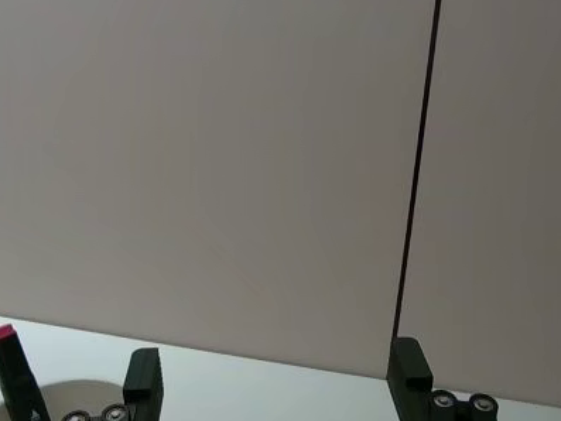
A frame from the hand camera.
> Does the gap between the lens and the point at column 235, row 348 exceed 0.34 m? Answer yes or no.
yes
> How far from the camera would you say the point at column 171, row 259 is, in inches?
20.2 in
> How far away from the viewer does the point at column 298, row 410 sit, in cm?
47.2 cm
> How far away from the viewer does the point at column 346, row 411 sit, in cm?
47.4 cm
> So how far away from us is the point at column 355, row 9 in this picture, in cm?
41.4 cm
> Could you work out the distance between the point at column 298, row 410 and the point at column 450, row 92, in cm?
28.6 cm
